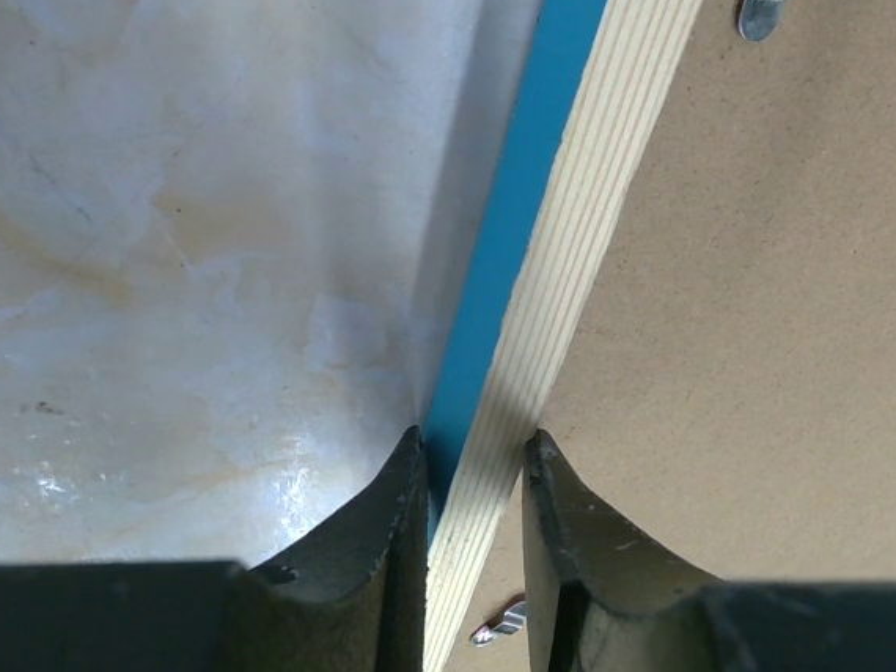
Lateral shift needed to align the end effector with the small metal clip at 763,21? right by 4.8 cm
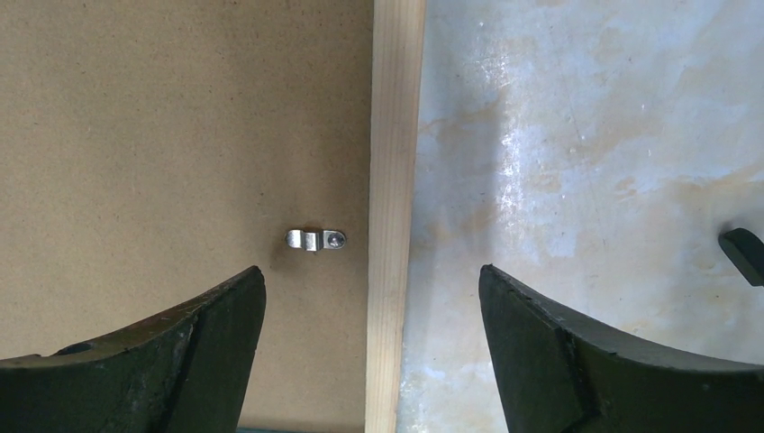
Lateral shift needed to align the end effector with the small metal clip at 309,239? left by 2.5 cm
